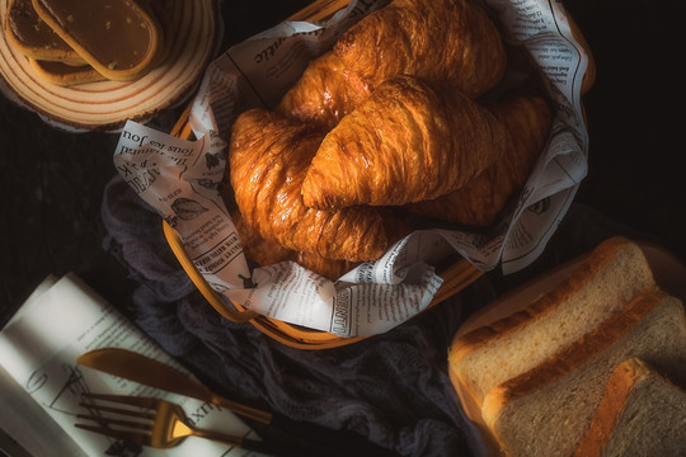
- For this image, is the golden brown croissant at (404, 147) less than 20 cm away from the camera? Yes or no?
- No.
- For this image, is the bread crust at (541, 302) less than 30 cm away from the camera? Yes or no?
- No.
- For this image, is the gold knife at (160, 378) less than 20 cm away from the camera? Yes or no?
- No.
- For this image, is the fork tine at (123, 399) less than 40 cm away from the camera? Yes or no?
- No.
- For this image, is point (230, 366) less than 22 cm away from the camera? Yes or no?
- No.
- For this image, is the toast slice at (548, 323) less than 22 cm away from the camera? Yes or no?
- No.
